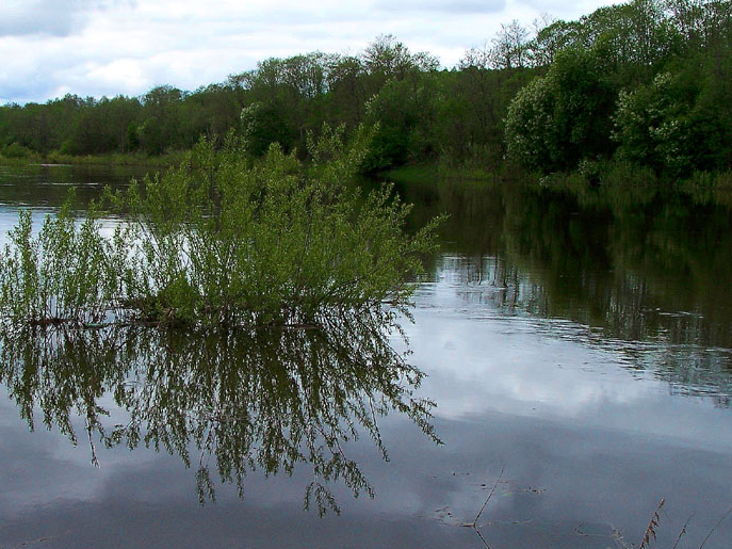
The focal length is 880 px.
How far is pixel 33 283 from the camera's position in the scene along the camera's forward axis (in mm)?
12693

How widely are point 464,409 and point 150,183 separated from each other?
19.9 feet

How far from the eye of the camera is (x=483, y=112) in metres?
66.7

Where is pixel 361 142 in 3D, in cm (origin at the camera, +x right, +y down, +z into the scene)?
(-7, -203, 1349)

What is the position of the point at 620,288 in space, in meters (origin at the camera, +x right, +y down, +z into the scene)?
(5.01, 0.27, 17.72)

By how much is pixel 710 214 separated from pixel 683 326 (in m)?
22.7

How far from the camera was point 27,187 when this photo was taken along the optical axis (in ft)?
165

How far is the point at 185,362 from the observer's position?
36.8 feet

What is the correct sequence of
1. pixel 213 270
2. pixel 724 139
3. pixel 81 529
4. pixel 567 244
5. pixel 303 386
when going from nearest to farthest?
pixel 81 529 < pixel 303 386 < pixel 213 270 < pixel 567 244 < pixel 724 139

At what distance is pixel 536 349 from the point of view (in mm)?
12341

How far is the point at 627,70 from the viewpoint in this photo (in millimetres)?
54898

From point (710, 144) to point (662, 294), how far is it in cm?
3566

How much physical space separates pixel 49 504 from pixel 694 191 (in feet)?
151

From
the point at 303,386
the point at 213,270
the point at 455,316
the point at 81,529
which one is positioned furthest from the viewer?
the point at 455,316

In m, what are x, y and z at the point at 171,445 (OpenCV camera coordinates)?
(-1.86, 1.63, 8.31)

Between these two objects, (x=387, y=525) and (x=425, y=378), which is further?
(x=425, y=378)

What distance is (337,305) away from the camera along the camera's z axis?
13.8 m

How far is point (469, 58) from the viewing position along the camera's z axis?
70.1 metres

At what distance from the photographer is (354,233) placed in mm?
13294

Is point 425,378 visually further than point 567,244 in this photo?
No

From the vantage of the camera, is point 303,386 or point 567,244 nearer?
point 303,386

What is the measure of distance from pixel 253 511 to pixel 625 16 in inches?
2204

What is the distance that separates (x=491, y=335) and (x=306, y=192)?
11.5ft
